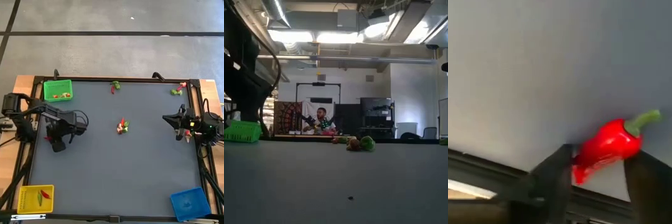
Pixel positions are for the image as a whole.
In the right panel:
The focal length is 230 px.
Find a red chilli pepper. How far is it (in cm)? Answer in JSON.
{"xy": [609, 144], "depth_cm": 9.6}
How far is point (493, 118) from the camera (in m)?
0.110
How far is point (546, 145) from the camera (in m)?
0.126
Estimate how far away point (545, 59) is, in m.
0.075
